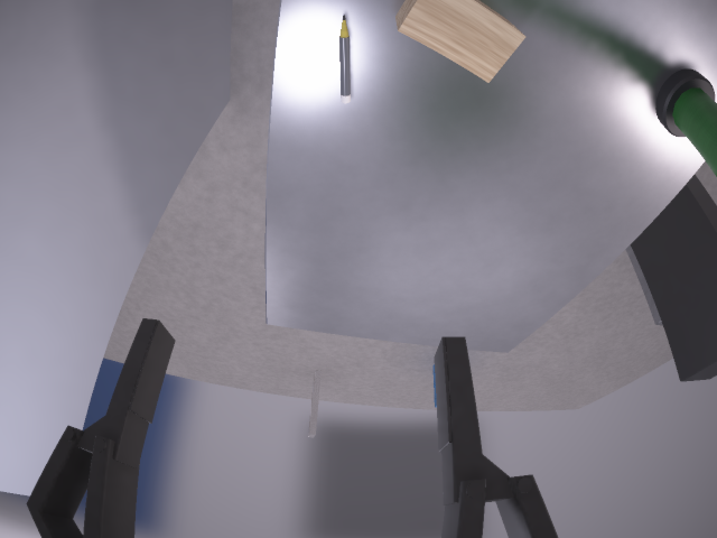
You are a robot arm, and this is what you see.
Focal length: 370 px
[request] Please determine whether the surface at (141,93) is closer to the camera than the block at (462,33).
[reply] No.
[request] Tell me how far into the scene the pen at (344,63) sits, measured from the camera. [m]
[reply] 0.313 m.
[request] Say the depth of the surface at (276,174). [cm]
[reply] 44.2 cm.
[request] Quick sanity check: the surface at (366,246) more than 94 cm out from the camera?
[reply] No.
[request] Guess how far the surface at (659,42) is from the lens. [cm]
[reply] 24.3 cm.
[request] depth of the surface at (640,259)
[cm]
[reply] 112.5 cm.
